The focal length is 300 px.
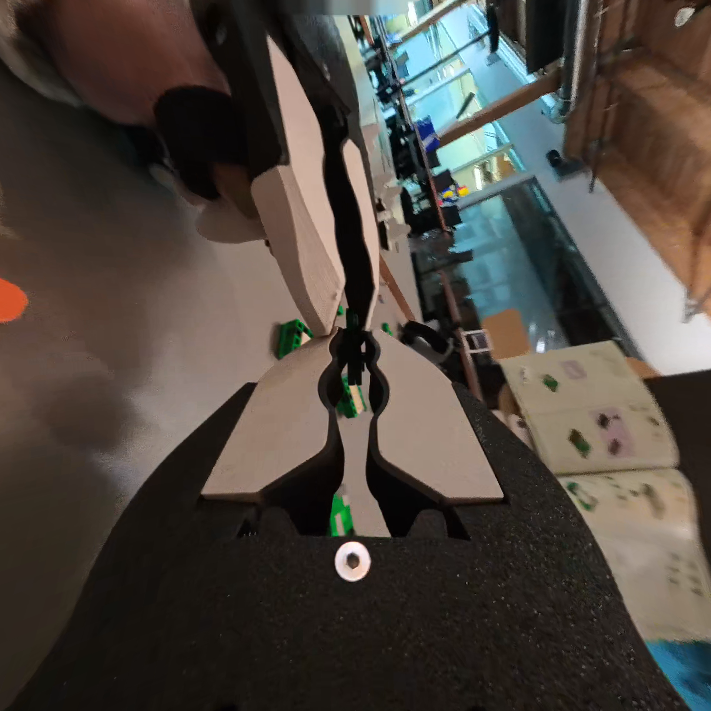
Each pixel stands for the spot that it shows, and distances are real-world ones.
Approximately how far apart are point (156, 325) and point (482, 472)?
0.502 feet

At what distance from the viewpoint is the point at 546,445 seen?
419 mm

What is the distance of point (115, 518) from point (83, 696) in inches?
3.73

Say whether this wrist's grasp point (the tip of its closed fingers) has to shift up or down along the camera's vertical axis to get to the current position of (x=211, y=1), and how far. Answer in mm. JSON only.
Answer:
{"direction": "up", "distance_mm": 87}

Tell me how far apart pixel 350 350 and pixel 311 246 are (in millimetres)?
47

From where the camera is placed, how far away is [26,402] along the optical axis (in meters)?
0.098

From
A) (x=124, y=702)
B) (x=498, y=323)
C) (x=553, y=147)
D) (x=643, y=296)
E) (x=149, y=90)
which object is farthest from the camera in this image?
(x=553, y=147)

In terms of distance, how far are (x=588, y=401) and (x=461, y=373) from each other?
4.912 feet

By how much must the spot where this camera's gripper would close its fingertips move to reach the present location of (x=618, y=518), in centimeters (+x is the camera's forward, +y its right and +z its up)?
(22.3, 32.2, -21.0)

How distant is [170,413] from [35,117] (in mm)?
133

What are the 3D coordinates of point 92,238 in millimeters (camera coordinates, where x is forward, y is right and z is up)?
(129, -114, 51)

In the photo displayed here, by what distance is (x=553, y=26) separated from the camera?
3634 mm

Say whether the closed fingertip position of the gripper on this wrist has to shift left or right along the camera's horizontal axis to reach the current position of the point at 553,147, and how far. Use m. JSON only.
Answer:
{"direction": "right", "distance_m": 3.303}

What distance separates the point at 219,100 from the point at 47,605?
171 millimetres

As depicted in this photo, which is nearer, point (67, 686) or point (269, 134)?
point (67, 686)

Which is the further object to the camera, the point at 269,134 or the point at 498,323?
the point at 498,323

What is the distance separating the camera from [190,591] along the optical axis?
0.046 m

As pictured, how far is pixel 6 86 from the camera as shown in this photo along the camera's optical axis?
0.377 feet

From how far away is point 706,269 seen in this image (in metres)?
3.269

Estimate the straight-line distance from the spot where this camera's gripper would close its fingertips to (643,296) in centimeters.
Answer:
486.1

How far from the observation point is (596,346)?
0.484m

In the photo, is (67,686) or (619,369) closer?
(67,686)

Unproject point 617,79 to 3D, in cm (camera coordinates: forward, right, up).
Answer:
(340.5, 298.7, 314.7)

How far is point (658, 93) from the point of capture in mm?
3082

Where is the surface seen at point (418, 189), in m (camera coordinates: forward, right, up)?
(4.073, 0.862, 2.273)

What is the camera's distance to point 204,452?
0.072m

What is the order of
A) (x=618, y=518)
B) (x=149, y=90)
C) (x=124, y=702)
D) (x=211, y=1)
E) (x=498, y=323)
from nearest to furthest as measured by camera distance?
(x=124, y=702), (x=211, y=1), (x=149, y=90), (x=618, y=518), (x=498, y=323)
